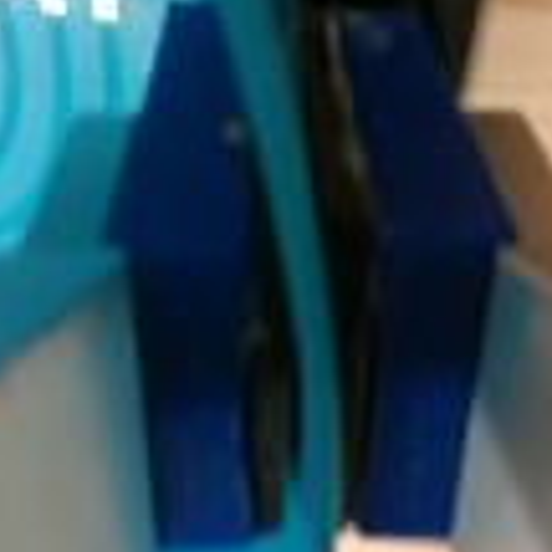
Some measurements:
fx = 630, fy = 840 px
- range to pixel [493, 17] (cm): 39.0
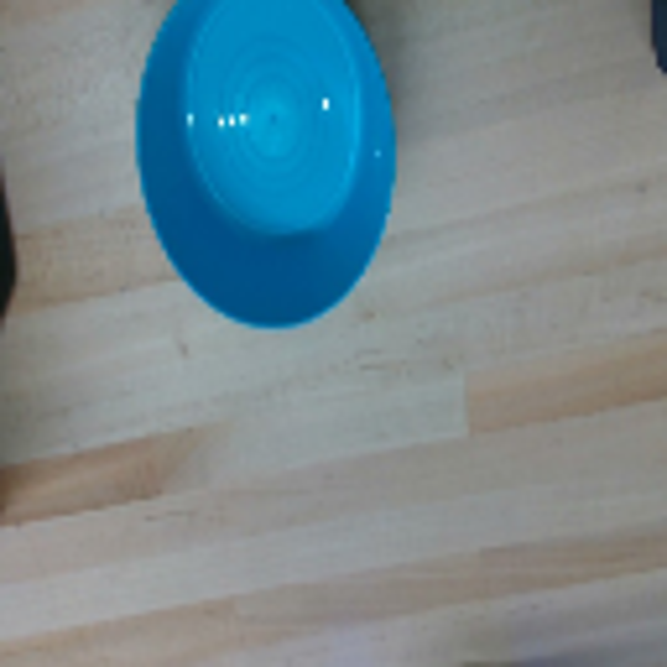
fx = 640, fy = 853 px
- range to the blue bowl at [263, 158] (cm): 37.2
